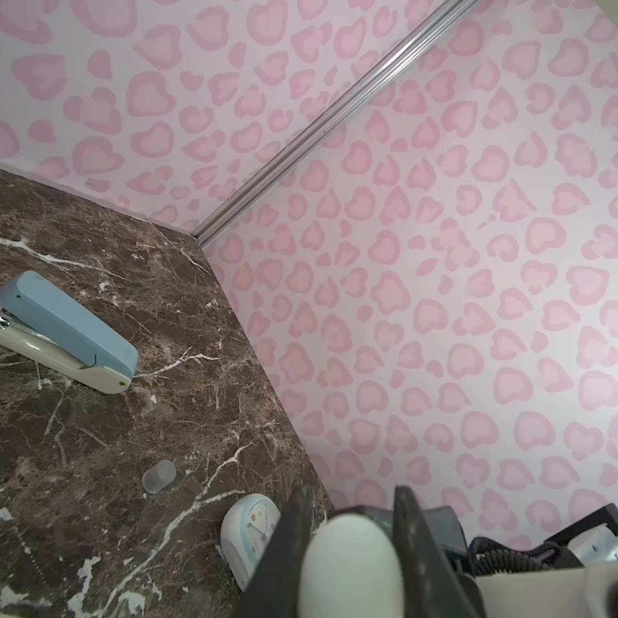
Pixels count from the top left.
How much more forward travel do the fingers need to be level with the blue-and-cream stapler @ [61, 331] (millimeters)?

246 mm.

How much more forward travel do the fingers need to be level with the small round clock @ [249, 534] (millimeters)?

202 mm.

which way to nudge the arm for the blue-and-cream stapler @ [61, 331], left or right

Left.

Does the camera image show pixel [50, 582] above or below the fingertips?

Below.

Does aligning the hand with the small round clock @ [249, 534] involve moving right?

No.

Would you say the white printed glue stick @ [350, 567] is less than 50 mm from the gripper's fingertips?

Yes.

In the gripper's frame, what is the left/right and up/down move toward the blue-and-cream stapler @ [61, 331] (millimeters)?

Left: 289 mm, then down: 89 mm.

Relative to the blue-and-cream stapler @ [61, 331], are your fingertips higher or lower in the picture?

Lower.

